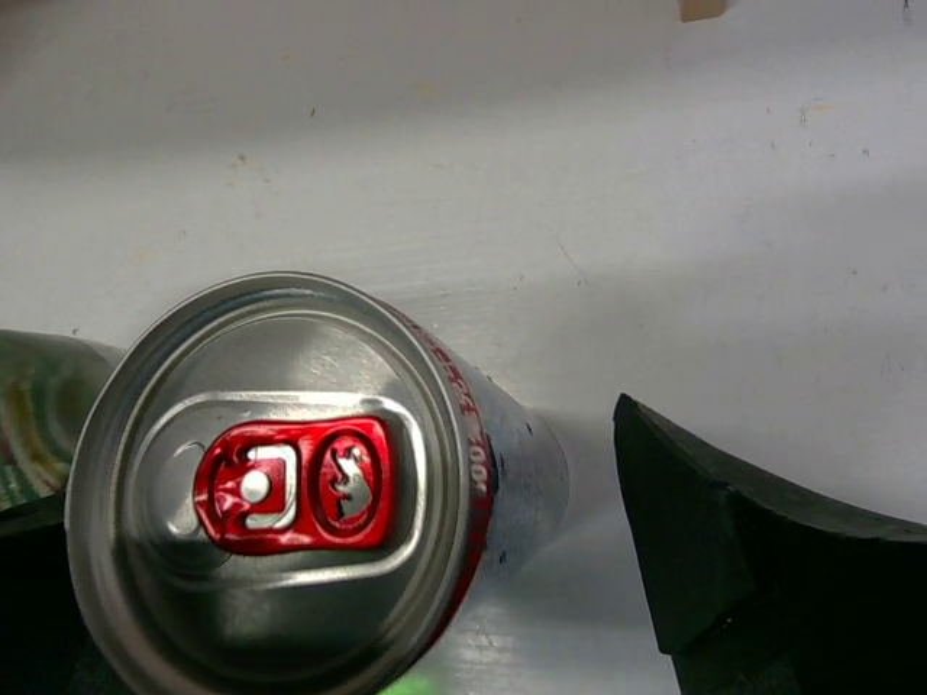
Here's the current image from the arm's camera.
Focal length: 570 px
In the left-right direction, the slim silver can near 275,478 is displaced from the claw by 0.020 meters left.
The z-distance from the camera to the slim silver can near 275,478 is 0.074 meters.
